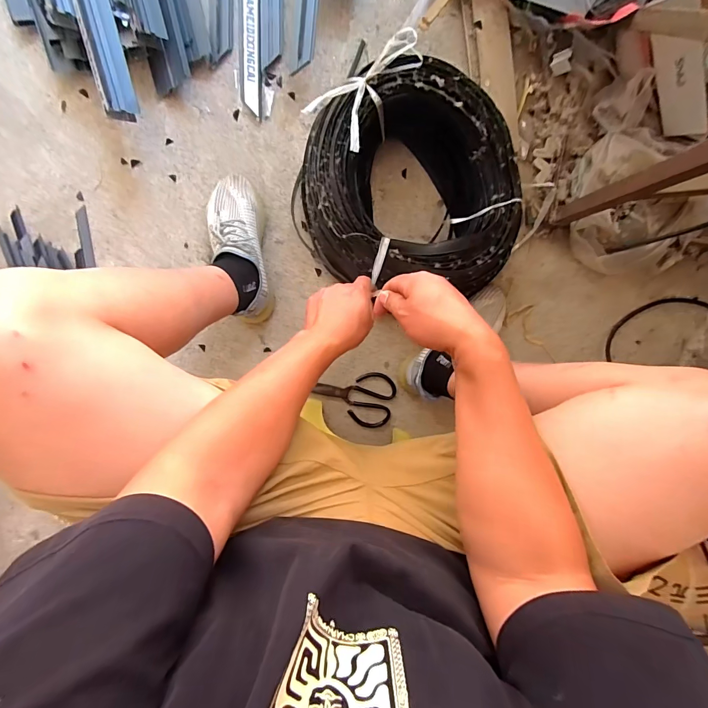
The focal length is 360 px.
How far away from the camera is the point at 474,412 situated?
1.215 ft

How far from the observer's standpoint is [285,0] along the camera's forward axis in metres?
0.711

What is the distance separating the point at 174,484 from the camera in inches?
11.09

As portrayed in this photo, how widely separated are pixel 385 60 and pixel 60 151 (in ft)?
2.132

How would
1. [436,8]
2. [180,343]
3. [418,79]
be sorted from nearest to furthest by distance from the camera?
1. [180,343]
2. [418,79]
3. [436,8]

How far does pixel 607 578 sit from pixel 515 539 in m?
0.087

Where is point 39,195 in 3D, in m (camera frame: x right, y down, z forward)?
(-0.630, -0.318, 0.730)

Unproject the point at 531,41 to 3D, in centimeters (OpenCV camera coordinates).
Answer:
(35.8, -63.3, 73.6)

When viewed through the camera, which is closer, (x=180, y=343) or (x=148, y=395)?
(x=148, y=395)

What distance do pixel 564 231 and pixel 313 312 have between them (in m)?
0.611

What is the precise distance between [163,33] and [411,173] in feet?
1.700

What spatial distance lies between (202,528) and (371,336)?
578 mm

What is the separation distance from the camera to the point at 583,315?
0.814 m

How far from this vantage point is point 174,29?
0.673 m

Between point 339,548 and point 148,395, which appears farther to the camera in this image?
point 148,395

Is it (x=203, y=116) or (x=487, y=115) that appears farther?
(x=203, y=116)

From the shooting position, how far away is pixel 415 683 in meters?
0.203

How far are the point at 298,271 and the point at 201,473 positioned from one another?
22.02 inches

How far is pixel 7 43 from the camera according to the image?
69.9 cm

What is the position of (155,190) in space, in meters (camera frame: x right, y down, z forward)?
(-0.404, -0.333, 0.742)

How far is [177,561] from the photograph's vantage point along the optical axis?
230mm

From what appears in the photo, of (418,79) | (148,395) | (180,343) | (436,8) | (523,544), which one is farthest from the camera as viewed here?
(436,8)

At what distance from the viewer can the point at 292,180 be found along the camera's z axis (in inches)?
29.60
